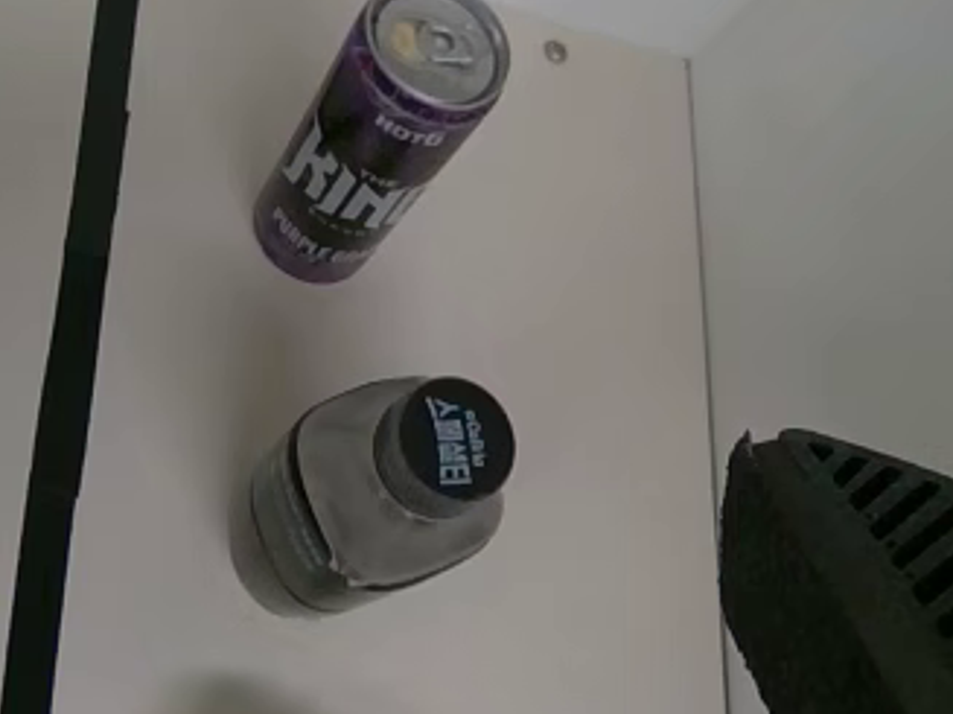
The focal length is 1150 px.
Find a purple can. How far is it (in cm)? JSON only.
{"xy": [424, 62], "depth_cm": 39.5}
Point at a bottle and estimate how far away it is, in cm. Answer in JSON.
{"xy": [377, 496], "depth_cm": 34.9}
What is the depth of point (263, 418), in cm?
49.4
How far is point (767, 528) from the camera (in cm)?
9.6
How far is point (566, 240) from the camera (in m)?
0.584
